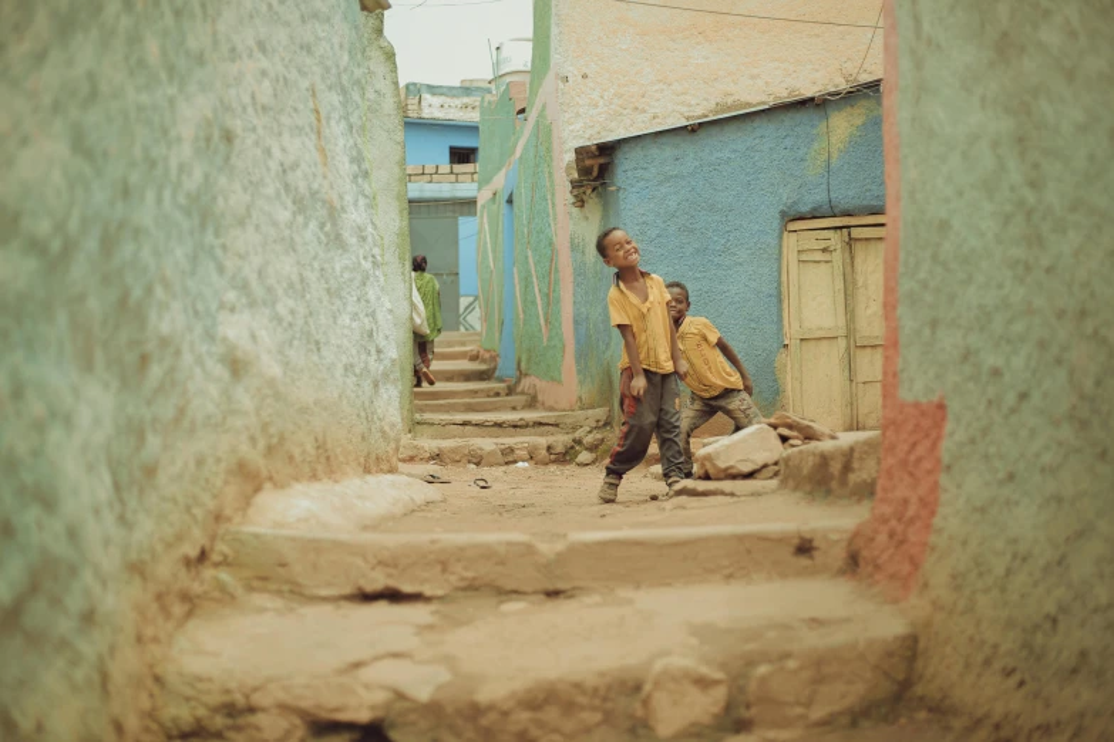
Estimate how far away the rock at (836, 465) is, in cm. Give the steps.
Edge pixels: (779, 463), (880, 463)
Actual size ≈ 31.6 cm
Size in pixels = 880 - 779 = 101 px
Focal length ≈ 940 px
Depth = focal length × actual size / size in pixels = 940 × 31.6 / 101 = 294.1 cm
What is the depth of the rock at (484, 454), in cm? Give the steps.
Edge pixels: (468, 459), (504, 459)
Actual size ≈ 29.4 cm
Size in pixels = 504 - 468 = 36 px
Depth = focal length × actual size / size in pixels = 940 × 29.4 / 36 = 767.7 cm
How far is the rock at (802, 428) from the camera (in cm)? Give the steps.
Edge pixels: (770, 417), (835, 439)
Actual size ≈ 34.0 cm
Size in pixels = √((835 - 770)² + (439 - 417)²) = 69 px
Depth = focal length × actual size / size in pixels = 940 × 34.0 / 69 = 463.2 cm
